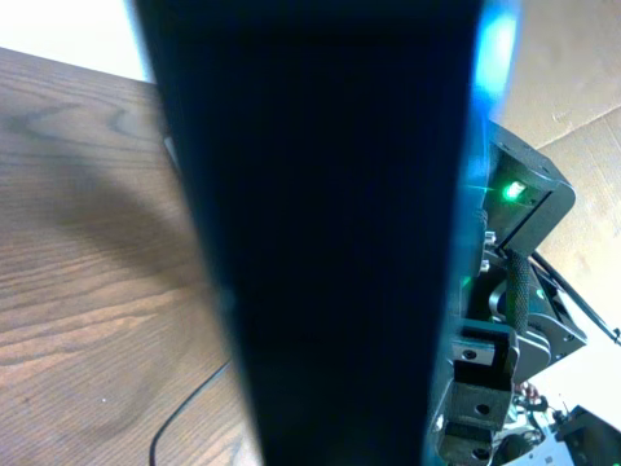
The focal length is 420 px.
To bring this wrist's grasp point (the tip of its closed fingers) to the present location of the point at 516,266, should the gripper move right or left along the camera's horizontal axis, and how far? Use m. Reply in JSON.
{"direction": "right", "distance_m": 0.104}

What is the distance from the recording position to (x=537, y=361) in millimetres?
230

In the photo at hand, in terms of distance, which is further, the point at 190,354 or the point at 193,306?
the point at 193,306

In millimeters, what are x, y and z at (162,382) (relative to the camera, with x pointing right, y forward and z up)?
(-159, 469, -162)

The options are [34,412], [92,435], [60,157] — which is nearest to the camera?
[34,412]

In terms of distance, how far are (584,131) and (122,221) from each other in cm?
84.2

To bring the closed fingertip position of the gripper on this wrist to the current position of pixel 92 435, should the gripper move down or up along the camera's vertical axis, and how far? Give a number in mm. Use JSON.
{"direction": "down", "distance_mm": 146}

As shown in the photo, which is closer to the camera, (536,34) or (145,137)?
(145,137)

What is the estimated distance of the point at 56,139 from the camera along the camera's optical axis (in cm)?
50.3

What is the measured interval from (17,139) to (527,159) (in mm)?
492

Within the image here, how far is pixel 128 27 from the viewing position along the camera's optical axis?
58.7 cm

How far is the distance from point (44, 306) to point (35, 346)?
39mm

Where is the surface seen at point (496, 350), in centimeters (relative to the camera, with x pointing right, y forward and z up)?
(7.8, 17.0, -4.9)

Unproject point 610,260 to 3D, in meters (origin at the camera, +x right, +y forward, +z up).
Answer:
(0.631, 0.827, -0.059)

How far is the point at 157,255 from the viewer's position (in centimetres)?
54.6

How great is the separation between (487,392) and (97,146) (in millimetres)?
537

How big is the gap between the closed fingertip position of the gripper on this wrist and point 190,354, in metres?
0.463

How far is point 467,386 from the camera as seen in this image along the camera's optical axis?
6.83 inches

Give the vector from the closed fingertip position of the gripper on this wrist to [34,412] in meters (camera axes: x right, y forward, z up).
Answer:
(-0.232, 0.266, -0.113)

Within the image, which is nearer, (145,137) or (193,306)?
(193,306)

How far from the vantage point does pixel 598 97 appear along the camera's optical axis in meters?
0.769

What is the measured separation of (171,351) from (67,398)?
0.409 feet

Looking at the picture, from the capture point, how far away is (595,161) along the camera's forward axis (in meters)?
0.798

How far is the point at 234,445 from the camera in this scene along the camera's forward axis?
20.00 inches

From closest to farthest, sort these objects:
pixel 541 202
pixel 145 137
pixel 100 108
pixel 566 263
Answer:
pixel 541 202 < pixel 100 108 < pixel 145 137 < pixel 566 263

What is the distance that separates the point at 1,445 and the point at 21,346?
3.05 inches

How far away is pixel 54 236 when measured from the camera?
0.448 m
